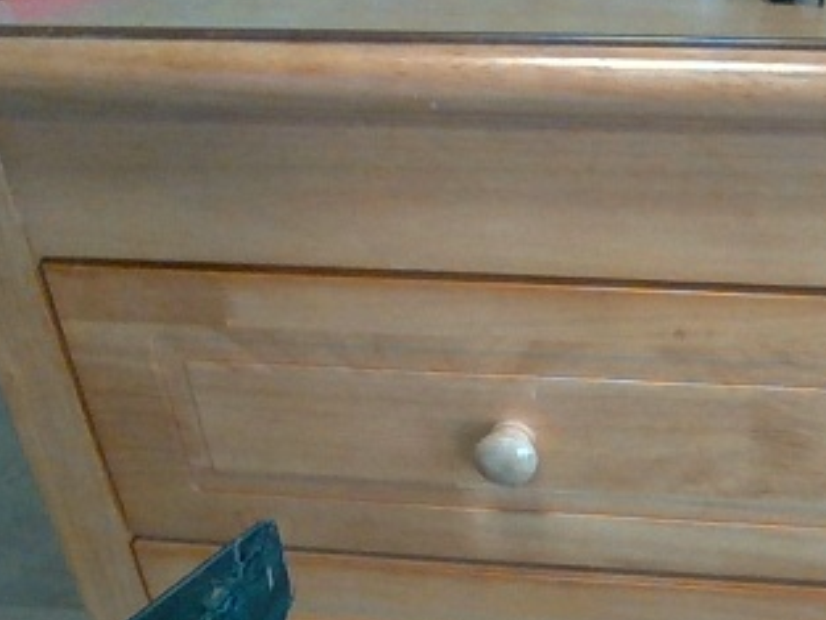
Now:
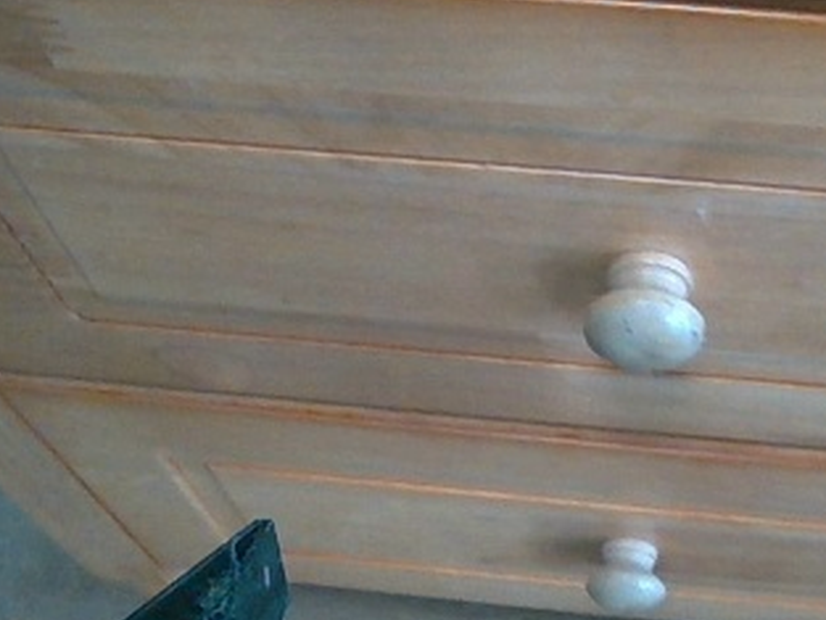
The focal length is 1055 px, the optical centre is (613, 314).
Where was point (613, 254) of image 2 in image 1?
[491, 423]
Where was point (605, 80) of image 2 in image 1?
[477, 321]
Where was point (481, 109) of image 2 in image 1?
[422, 339]
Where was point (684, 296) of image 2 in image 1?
[527, 440]
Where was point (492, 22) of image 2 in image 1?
[426, 295]
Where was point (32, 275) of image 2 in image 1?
[180, 456]
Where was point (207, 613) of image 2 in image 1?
on the gripper
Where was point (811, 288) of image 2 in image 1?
[596, 439]
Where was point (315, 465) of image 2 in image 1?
[323, 610]
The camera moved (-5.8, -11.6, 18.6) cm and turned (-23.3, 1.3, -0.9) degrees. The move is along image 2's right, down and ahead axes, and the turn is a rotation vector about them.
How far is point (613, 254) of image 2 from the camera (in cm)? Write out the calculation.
In image 1: (491, 423)
Lens distortion: small
Without the rotation = (491, 423) rotated by (23.3, -1.3, 0.9) degrees = (462, -19)
Parallax in y = -19 − 254 = -273 px
Pixels from centre = -19 − 314 = -333 px
Depth = (focal length × move down − pixels from centre × move ahead) ÷ parallax = (1055 × (-11.6) − (-333) × 18.6) ÷ (-273) = (-12238 − (-6193.8)) ÷ (-273) = -6044.2 ÷ (-273) = 22.1 cm
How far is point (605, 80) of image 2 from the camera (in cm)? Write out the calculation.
In image 1: (477, 321)
Lens distortion: small
Without the rotation = (477, 321) rotated by (23.3, -1.3, 0.9) degrees = (443, -136)
Parallax in y = -136 − 80 = -216 px
Pixels from centre = -136 − 314 = -450 px
Depth = (focal length × move down − pixels from centre × move ahead) ÷ parallax = (1055 × (-11.6) − (-450) × 18.6) ÷ (-216) = (-12238 − (-8370)) ÷ (-216) = -3868 ÷ (-216) = 17.9 cm
